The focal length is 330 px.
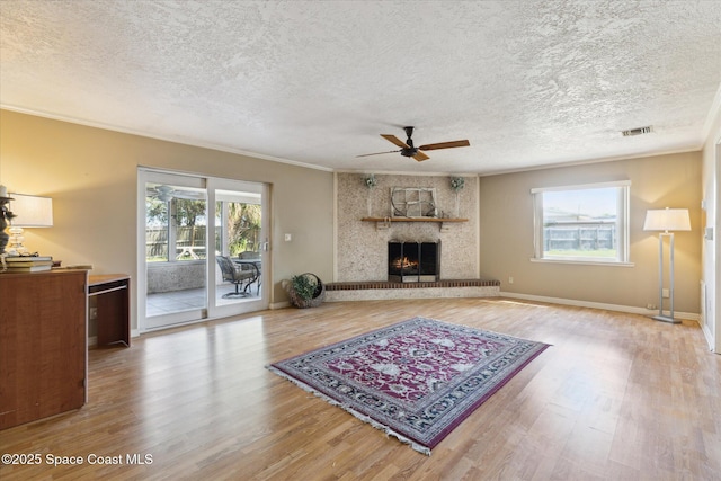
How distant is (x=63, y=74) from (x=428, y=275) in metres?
5.85

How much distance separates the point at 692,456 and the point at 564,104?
288 cm

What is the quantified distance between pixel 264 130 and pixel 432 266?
165 inches

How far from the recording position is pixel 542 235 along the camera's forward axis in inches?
241

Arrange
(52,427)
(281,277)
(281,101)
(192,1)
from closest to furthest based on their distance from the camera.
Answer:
(192,1) → (52,427) → (281,101) → (281,277)

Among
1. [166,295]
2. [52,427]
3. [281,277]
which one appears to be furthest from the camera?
[281,277]

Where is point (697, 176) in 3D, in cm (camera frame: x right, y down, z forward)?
(485, -92, 468)

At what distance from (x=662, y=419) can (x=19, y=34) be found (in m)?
4.85

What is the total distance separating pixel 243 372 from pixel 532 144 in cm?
459

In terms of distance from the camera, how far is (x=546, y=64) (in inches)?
95.6

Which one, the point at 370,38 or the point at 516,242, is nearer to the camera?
the point at 370,38

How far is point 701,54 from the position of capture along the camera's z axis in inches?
90.5

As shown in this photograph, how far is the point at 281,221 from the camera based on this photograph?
5543 millimetres

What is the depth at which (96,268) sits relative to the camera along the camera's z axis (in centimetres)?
374

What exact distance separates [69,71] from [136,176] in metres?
1.65

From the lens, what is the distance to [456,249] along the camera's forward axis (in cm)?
676

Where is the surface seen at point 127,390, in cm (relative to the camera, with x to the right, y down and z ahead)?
(-186, 120, 260)

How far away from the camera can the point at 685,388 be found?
260cm

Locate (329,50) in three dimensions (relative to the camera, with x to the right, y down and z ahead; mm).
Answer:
(-212, -1304, 2229)

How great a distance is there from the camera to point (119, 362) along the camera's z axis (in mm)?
3193

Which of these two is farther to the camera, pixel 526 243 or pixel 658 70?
pixel 526 243

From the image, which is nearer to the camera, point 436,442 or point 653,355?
point 436,442

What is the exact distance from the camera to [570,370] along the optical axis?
296 centimetres
